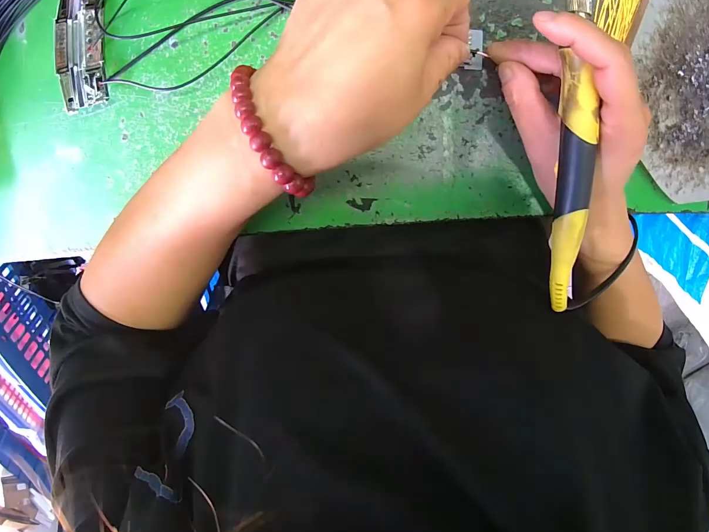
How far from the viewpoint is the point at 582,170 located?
0.450 ft

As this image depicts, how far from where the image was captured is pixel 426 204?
237 millimetres

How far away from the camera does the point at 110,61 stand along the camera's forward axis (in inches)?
6.80

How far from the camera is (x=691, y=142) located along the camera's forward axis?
17.7 cm

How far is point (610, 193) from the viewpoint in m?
0.15

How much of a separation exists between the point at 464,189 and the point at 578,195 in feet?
0.31

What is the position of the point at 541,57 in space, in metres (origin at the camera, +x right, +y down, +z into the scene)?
(0.091, -0.101, 0.137)

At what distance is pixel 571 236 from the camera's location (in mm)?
151

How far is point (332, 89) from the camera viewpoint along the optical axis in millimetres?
116

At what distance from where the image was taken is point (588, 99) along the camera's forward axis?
12.0cm

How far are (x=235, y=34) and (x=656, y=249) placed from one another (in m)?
0.81

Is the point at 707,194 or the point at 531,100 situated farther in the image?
the point at 707,194

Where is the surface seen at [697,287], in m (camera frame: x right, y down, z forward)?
(0.626, 0.049, 0.435)

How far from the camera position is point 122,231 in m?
0.17

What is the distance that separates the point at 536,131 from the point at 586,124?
33mm

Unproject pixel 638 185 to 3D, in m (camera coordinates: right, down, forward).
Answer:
(0.227, -0.062, 0.218)

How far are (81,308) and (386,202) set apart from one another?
214 millimetres

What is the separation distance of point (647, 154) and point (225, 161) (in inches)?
10.78

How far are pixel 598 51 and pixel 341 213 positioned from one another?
18.5 centimetres
